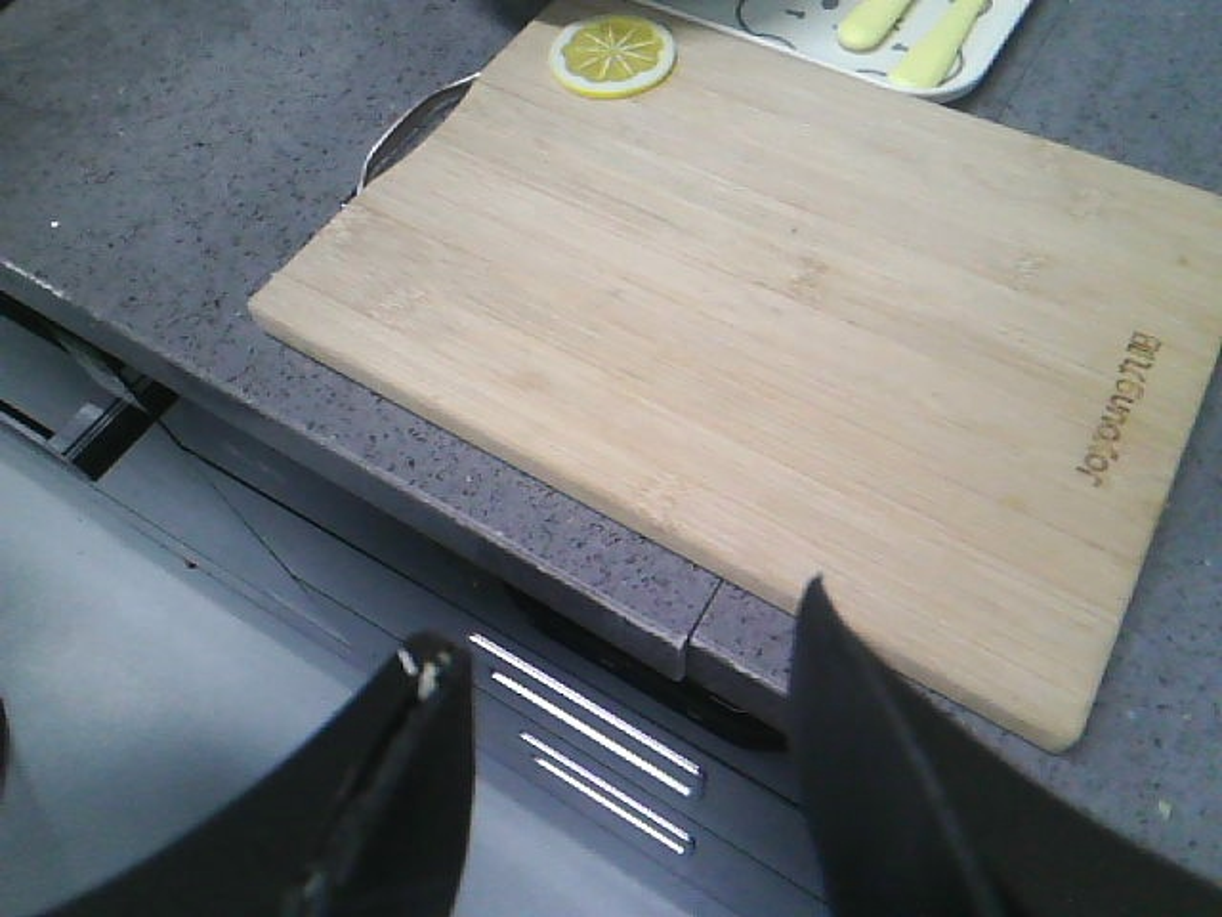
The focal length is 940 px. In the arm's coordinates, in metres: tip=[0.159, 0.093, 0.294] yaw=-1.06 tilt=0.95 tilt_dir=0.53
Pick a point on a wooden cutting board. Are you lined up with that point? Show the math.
Wooden cutting board: pixel (808, 319)
Spot straight below the gripper: (656, 902)
Error right in the image ~ 0.067 m
Error up in the image ~ 0.197 m
Image right, in the arm's axes = (cos(yaw), sin(yaw)) = (cos(-1.06), sin(-1.06)) = (0.489, -0.872)
Image up, in the arm's axes = (-sin(yaw), cos(yaw)) = (0.872, 0.489)
Move = error right * image right + error up * image up = 0.067 * (0.489, -0.872) + 0.197 * (0.872, 0.489) = (0.205, 0.038) m
Target = tip + move = (0.159, 0.093) + (0.205, 0.038) = (0.364, 0.131) m
Distance to move = sqrt(0.205**2 + 0.038**2) = 0.208 m
Lined up (within 0.02 m)? 0.208 >= 0.02, so no
